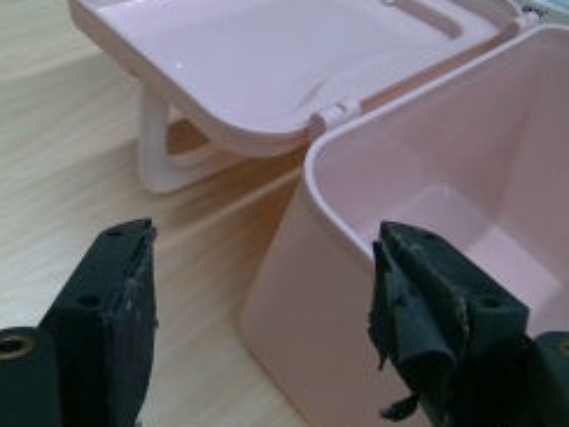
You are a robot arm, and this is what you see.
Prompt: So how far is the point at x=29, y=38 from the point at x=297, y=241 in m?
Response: The distance is about 0.287 m.

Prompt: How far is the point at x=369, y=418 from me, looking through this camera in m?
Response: Around 0.205 m.

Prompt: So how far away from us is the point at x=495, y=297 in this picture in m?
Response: 0.080 m, roughly.

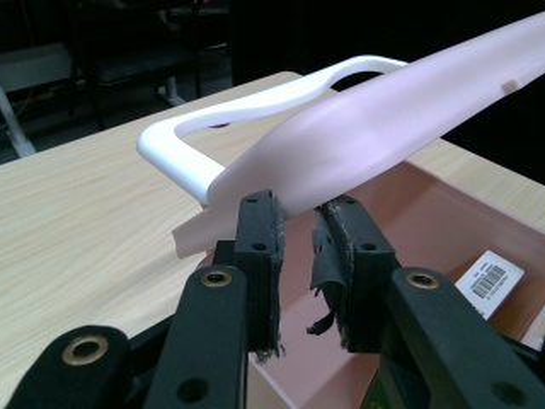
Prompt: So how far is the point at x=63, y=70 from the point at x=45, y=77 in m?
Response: The distance is about 0.081 m.

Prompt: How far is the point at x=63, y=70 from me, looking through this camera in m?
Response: Around 1.570 m.

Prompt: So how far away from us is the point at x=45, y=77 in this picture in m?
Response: 1.535 m, roughly.

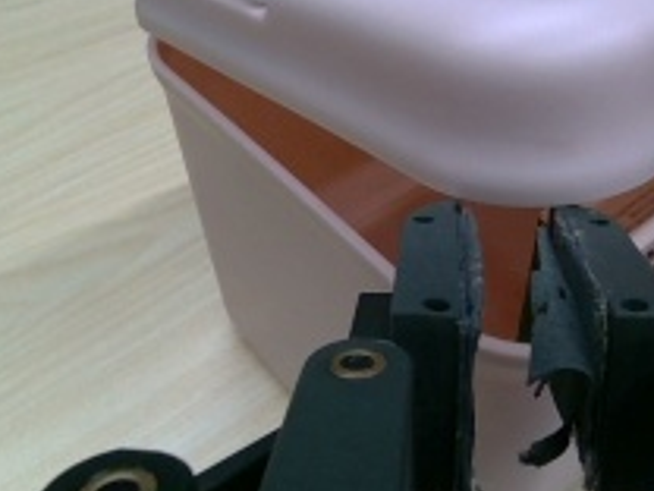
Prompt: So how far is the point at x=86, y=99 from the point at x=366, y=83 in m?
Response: The distance is about 0.329 m.

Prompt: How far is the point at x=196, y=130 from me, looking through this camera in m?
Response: Around 0.195 m.

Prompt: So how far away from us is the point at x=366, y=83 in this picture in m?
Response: 0.111 m, roughly.

